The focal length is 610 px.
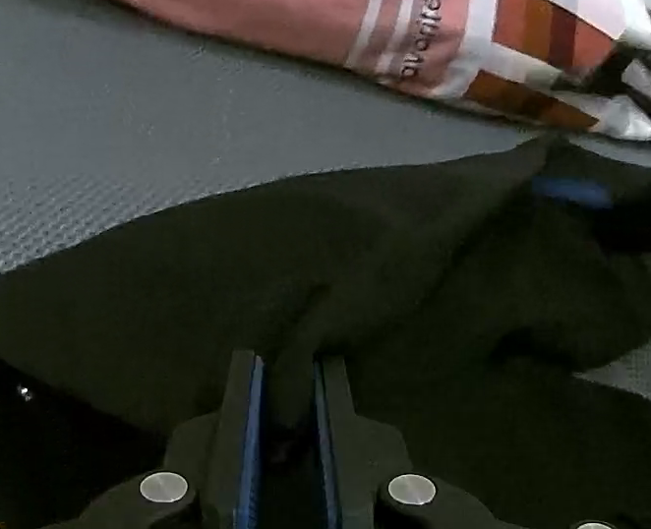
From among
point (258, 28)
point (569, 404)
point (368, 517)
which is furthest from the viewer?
point (258, 28)

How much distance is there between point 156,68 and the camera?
0.35 m

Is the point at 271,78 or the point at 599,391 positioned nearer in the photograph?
the point at 599,391

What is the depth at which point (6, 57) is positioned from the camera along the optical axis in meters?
0.30

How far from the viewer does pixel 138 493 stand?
2.96 inches

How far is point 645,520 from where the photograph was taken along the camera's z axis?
0.24 meters

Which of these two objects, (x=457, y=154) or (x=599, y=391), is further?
(x=457, y=154)

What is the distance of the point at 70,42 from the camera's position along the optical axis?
1.089 feet

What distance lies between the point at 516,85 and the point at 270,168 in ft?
0.72

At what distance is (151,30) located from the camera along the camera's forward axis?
0.37 meters

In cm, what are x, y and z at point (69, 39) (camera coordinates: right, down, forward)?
(-16.0, -13.9, 33.4)

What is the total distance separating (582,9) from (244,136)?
0.30 m

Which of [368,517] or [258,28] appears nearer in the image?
[368,517]

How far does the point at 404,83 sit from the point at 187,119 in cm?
17.1

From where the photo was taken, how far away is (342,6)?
367 millimetres

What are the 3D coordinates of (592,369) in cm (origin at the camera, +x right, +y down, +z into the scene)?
(14.6, 5.9, 30.6)

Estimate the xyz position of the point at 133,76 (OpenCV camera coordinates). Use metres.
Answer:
(-0.114, -0.111, 0.334)

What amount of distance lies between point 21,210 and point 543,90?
1.253 ft

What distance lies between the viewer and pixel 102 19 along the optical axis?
1.183ft

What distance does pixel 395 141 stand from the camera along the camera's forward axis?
387mm

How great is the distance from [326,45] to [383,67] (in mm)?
44

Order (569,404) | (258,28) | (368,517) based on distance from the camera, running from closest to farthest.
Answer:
1. (368,517)
2. (569,404)
3. (258,28)
